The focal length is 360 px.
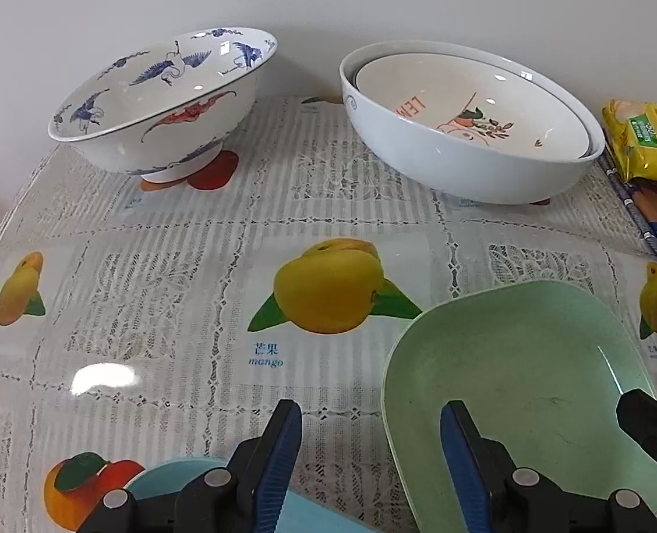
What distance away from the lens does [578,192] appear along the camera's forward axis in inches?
9.86

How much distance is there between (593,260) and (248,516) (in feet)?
0.811

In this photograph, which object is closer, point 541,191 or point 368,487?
point 368,487

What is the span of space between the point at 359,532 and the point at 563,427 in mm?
119

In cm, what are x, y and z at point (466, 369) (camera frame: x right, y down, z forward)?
(6.5, 4.8, 15.5)

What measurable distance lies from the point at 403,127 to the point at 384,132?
1.7cm

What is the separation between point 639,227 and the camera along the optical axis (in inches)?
9.03

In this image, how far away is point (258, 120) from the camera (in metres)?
0.305

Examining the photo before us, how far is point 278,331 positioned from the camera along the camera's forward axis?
0.572 ft

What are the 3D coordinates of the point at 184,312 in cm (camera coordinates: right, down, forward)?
(-7.9, 2.3, 18.4)

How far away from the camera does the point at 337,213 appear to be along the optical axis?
0.226m

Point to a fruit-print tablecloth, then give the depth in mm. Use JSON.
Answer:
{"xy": [202, 275], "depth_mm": 199}

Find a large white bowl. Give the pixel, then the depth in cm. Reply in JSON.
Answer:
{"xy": [470, 159], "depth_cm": 17.2}

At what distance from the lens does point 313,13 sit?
0.277 metres

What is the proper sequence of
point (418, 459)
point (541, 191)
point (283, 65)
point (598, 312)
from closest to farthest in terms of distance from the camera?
point (418, 459) → point (598, 312) → point (541, 191) → point (283, 65)

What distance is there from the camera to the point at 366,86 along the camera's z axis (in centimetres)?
24.6

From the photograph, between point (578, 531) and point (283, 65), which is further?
point (283, 65)

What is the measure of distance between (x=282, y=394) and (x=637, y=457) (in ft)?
0.636

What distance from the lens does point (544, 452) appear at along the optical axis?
0.133 meters

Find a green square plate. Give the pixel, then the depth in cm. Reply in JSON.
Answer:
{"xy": [523, 391], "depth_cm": 15.1}

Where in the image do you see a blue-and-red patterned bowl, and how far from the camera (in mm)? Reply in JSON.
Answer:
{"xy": [162, 100], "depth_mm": 283}
